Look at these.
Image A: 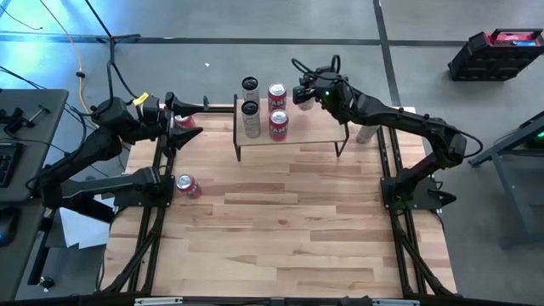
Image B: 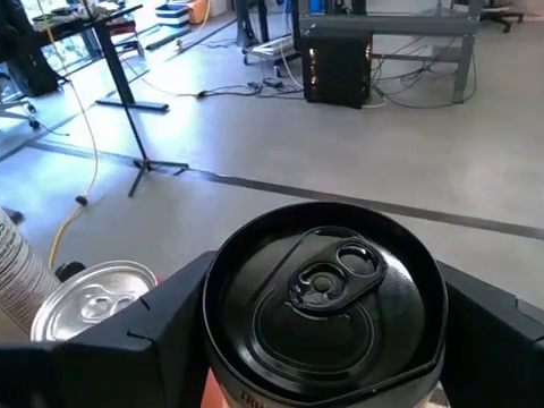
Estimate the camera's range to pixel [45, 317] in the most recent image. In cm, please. It's roughly 17 centimetres from the lens.
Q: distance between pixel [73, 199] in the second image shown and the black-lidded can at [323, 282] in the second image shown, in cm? They're about 241 centimetres apart.
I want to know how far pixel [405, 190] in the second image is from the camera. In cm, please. Close to 194 centimetres.
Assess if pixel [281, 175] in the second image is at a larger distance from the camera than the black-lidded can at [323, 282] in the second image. yes
